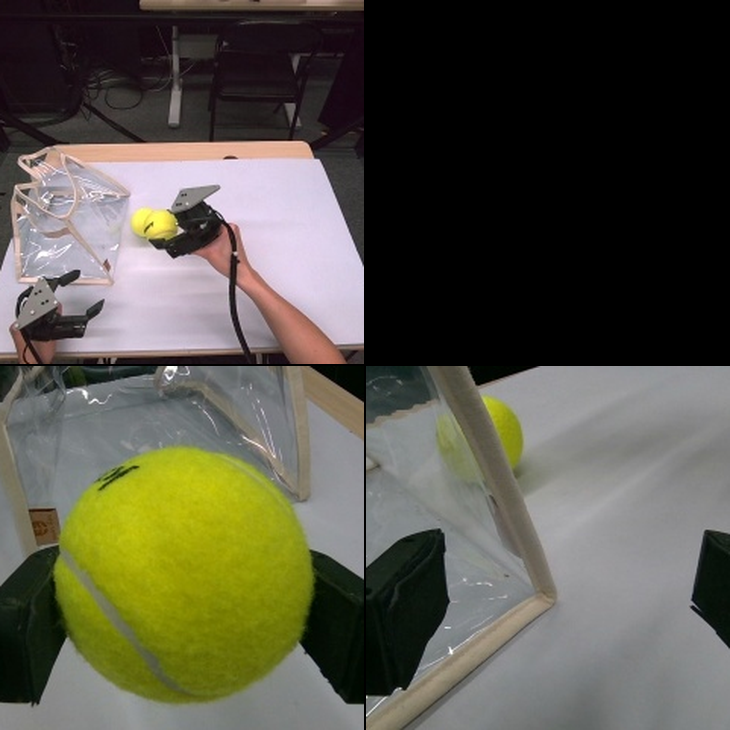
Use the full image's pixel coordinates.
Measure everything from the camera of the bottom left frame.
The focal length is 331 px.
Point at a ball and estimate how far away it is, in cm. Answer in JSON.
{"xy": [183, 577], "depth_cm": 6.5}
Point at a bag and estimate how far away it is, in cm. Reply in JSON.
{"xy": [154, 427], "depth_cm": 36.5}
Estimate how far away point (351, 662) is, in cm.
7.2
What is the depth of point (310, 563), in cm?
7.6
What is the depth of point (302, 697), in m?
0.200
